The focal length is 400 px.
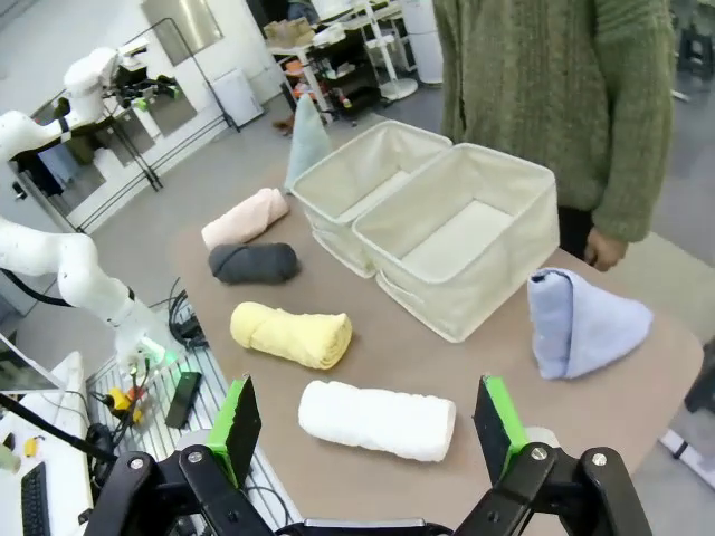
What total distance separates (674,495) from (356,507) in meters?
1.11

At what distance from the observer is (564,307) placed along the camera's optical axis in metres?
0.42

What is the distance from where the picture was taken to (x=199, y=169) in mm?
3689

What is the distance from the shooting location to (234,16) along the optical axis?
357.5 cm

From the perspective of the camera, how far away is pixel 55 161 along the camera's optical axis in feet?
10.58

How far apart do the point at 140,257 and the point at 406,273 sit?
3.02m

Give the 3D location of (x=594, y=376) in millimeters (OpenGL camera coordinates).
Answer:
(331, -139, -489)

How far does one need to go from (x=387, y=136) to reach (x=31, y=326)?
403.1cm

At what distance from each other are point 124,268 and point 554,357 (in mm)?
3273

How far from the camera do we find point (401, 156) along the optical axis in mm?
893

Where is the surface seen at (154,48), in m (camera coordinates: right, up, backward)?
(-2.087, 2.350, -3.317)

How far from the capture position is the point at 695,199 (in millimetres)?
1561

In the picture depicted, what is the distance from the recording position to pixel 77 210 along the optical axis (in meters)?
3.62

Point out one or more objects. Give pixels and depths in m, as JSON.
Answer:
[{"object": "white roll", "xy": [378, 419], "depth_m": 0.487}, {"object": "yellow roll", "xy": [293, 333], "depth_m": 0.635}]

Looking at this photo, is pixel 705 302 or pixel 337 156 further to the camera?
pixel 705 302

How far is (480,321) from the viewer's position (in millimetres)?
604

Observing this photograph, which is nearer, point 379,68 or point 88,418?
point 88,418

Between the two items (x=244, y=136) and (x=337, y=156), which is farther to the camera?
(x=244, y=136)
